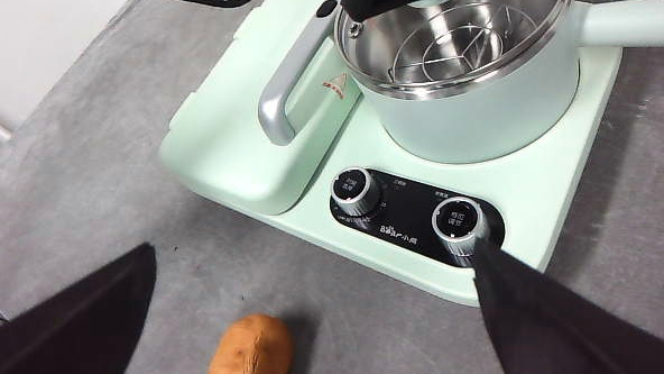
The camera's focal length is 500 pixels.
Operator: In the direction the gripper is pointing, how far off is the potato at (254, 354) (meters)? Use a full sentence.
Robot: The forward offset of the potato at (254, 354) from the gripper's fingertips along the tool axis is 0.181 m.
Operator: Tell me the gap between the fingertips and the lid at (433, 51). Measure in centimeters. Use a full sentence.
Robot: From the fingertips, the distance to the lid at (433, 51) comes to 30.0 cm.
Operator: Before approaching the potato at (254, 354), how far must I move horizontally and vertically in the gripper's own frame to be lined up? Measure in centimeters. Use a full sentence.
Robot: In the end effector's frame, pointing the fingers straight at the potato at (254, 354) calls for a shift of 4.4 cm left and 20.7 cm down.
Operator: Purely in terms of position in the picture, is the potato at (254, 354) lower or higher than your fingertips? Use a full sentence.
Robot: The potato at (254, 354) is lower in the picture.
